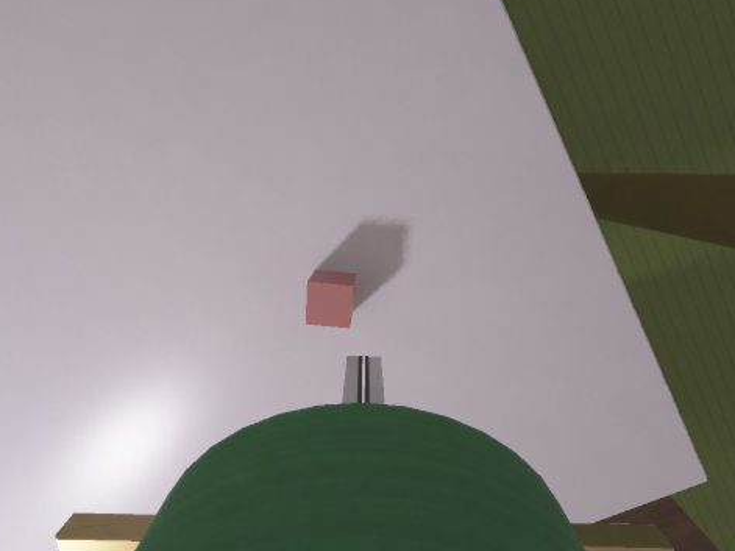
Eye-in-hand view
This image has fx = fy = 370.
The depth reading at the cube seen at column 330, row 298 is two hundred fifty-five millimetres.
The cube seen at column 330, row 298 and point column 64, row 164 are two hundred twenty-one millimetres apart.
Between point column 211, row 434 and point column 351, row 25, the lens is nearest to point column 351, row 25.
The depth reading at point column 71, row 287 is two hundred ninety-three millimetres.
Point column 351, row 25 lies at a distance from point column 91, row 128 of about one hundred ninety-eight millimetres.
